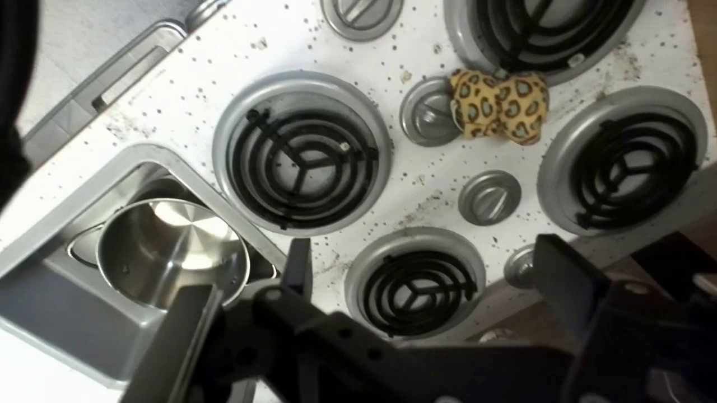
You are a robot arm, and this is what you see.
Query: Ignore everything else; how wide is the burner near column 419, row 284? Tell me briefly.
Result: My estimate is 11 centimetres.
Query: If I drew a straight line from the spotted stuffed animal near column 499, row 107 to the burner near column 419, row 284, how long would it be? Tell me briefly.
Result: Looks like 18 centimetres.
Query: Estimate the distance between the camera and the spotted stuffed animal. Tell me briefly.
Result: Roughly 28 centimetres.
Query: Let me know the depth of the burner near column 419, row 284. Tell me briefly.
Result: About 38 centimetres.
